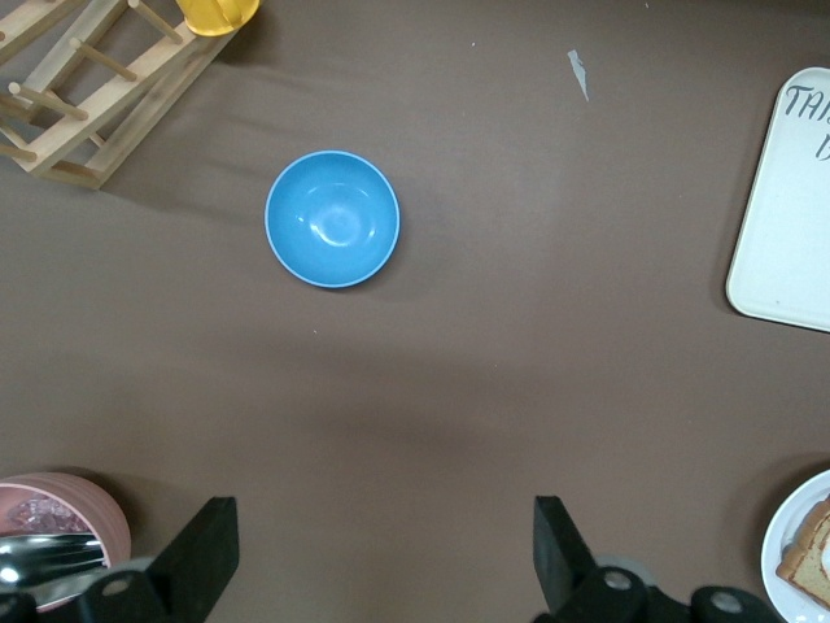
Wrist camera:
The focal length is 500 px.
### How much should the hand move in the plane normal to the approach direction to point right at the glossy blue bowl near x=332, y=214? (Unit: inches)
3.3 in to the left; 5.5 in up

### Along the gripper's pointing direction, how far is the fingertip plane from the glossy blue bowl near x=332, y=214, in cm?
about 38.8 cm

